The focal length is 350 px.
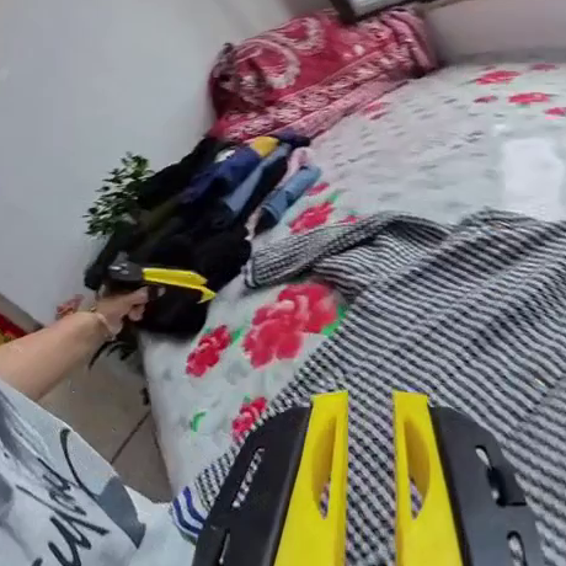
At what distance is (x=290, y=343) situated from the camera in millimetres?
462

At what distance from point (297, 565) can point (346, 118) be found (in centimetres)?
163.4

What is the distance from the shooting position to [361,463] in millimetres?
266

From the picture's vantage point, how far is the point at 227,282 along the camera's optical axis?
0.767m

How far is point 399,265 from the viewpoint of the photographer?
45.3 centimetres

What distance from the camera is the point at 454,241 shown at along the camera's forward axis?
1.348 feet

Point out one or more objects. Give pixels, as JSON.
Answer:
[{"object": "clothes", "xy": [211, 192]}]

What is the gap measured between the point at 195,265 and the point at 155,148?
1.303 meters

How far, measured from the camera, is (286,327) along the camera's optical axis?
1.635ft

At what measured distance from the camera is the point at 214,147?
1.131 m

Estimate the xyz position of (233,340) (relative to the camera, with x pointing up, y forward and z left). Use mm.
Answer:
(-88, 561, 81)

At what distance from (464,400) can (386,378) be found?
8.4cm

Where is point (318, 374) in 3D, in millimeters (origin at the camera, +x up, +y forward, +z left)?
(-101, 381, -38)

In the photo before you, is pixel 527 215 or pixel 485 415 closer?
pixel 485 415

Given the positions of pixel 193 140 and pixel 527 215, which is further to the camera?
pixel 193 140

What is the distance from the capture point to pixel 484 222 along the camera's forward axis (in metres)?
0.425

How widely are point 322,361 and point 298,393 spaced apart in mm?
46
